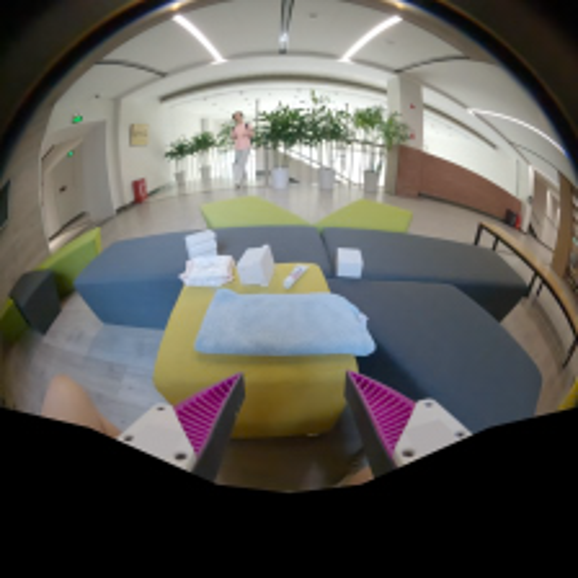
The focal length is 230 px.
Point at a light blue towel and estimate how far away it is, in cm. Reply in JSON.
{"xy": [285, 326], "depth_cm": 46.4}
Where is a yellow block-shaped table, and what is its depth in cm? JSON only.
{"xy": [259, 388], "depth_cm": 39.5}
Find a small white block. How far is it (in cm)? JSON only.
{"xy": [349, 261], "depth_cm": 71.9}
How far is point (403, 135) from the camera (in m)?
3.20
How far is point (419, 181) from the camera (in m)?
3.92
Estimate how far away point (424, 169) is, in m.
3.86
